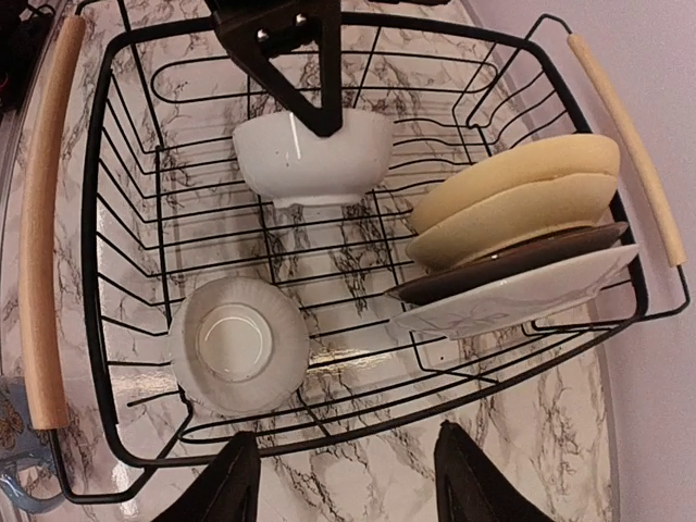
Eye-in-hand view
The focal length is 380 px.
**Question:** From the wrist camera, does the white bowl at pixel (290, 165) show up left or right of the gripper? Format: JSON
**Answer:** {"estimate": "left"}

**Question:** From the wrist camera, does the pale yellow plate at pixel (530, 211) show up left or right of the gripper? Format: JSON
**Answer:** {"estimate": "right"}

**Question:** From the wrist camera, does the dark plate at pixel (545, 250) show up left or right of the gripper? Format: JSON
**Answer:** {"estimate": "right"}

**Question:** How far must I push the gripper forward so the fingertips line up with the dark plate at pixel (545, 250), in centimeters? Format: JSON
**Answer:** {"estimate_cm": 10.5}

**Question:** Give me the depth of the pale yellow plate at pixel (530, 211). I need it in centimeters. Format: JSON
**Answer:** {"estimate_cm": 21.9}

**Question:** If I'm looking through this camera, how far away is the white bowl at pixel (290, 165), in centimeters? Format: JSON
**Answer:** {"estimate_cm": 20.8}

